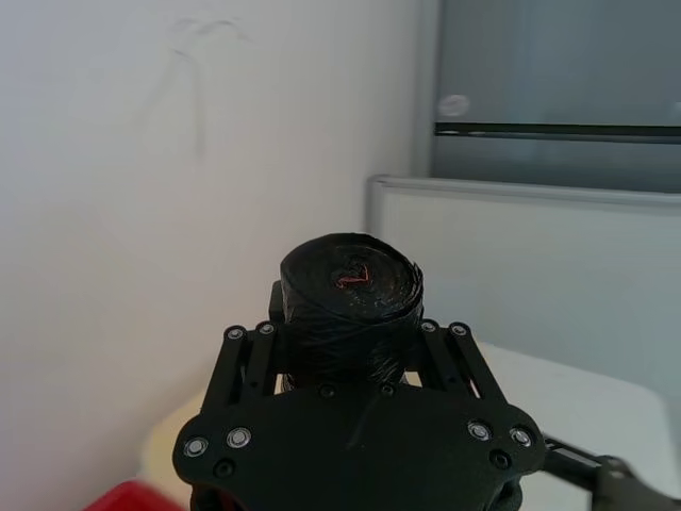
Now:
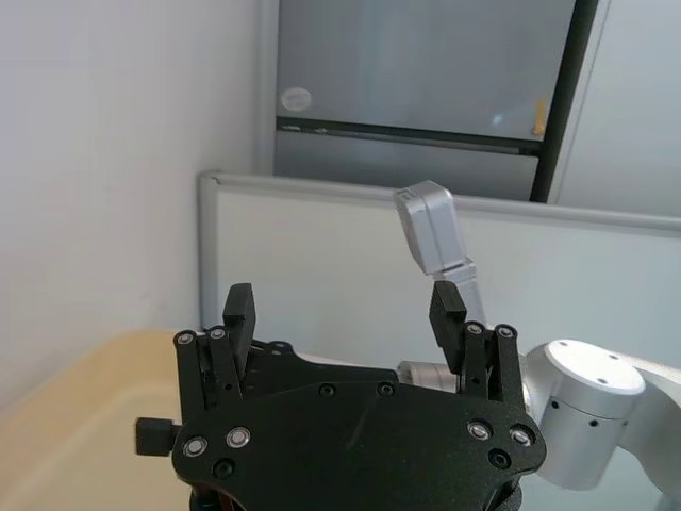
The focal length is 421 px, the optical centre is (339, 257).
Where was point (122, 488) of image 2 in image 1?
hidden
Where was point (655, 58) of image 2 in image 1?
out of view
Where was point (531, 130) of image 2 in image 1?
out of view
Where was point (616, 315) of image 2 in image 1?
out of view
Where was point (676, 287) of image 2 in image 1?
out of view
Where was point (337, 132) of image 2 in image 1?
[493, 133]
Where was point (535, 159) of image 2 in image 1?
out of view
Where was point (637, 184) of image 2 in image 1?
out of view
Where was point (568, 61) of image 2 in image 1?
out of view
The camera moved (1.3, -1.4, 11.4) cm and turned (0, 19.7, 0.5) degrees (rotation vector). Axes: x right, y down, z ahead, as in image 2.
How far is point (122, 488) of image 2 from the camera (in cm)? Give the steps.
Match in image 1: hidden, so can't triangulate
Depth by eye ≈ 41.8 cm
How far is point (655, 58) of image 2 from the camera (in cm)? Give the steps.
Match in image 1: out of view, so can't triangulate
Depth by eye ≈ 81.8 cm
